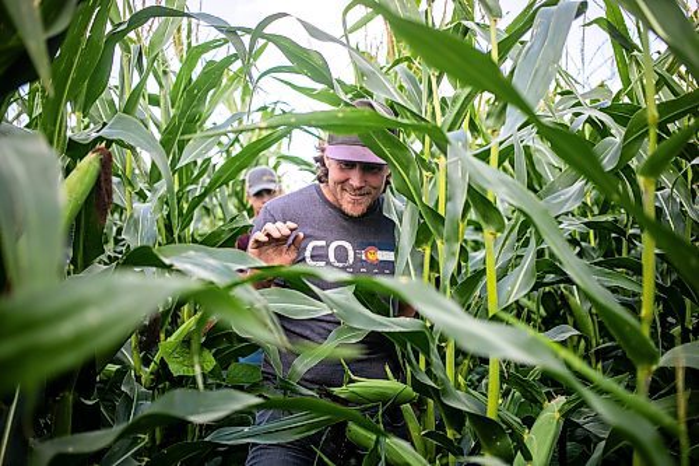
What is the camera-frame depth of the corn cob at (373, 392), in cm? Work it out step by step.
Opposite edges: (330, 392), (415, 392)
Physical size parallel to the image plane ≈ 14.4 cm
Apparent size = 415 − 330 = 85 px
Focal length ≈ 640 px
Depth = focal length × physical size ÷ apparent size = 640 × 14.4 ÷ 85 = 108.4 cm
